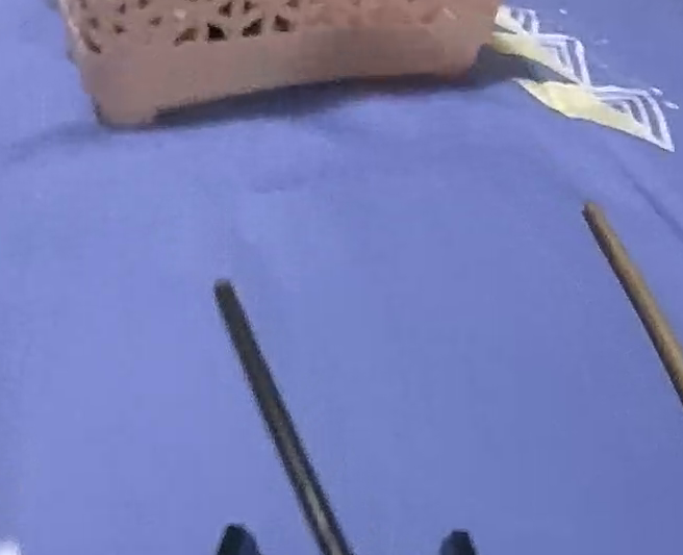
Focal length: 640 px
| camera depth of point (238, 46) | 197 mm. |
| nearest pick (point (75, 258), point (209, 56)) | Point (75, 258). |
| point (536, 507) vs point (172, 212) closest | Point (536, 507). |
| distance camera to point (466, 53) | 247 mm. |
| point (65, 330) distance to camera | 146 mm. |
